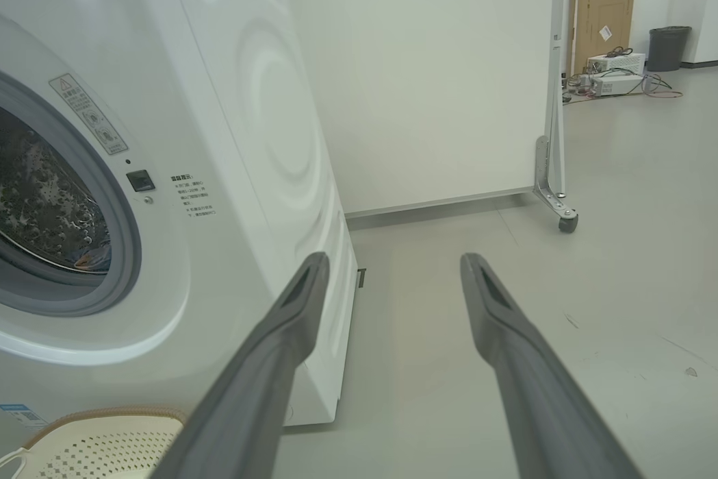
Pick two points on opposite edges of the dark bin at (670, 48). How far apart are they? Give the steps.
Real size ≈ 31.8 cm
Endpoints: (649, 47), (684, 50)
Apparent size = √((684 - 649)² + (50 - 47)²) = 35 px
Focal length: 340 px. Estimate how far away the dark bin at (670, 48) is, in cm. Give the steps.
Distance = focal length · real size / apparent size = 340 · 31.8 / 35 = 308.9 cm
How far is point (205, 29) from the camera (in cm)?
33.5
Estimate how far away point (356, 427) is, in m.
0.60
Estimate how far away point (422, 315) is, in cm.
81.6
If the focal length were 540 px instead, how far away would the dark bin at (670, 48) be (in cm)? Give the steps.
Distance = focal length · real size / apparent size = 540 · 31.8 / 35 = 490.6 cm
